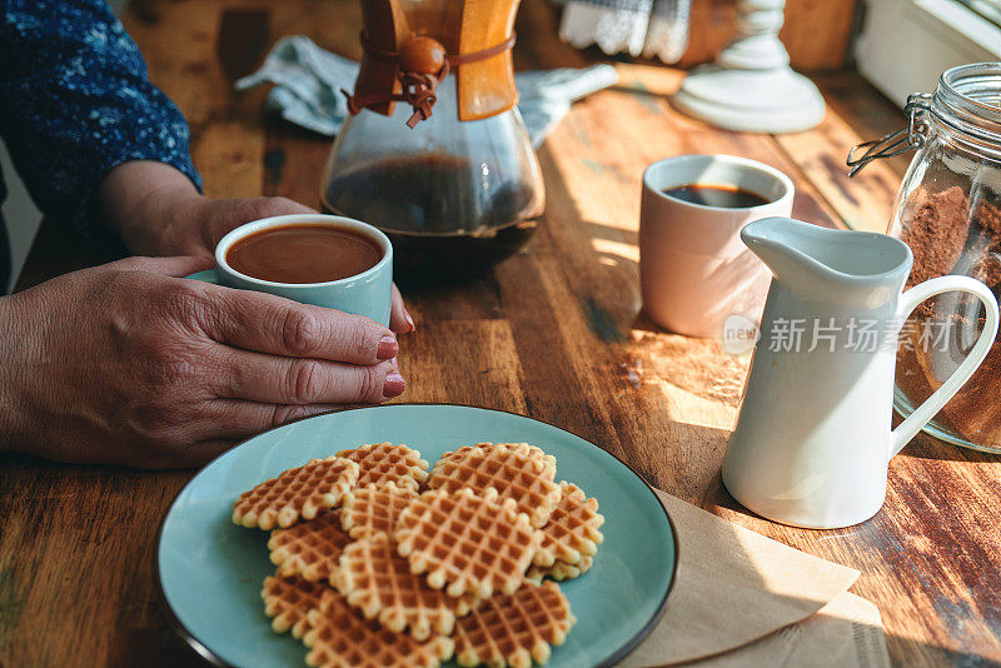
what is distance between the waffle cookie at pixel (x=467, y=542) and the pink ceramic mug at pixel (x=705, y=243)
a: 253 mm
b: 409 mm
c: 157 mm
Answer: a: 253 mm
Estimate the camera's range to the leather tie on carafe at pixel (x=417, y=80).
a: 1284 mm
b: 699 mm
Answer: b: 699 mm
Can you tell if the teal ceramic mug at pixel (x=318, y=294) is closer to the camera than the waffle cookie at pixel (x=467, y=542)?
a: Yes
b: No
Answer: b: No
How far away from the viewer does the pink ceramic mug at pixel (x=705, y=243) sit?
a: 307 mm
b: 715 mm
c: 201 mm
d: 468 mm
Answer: b: 715 mm
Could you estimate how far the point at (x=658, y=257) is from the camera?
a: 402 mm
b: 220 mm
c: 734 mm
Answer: c: 734 mm
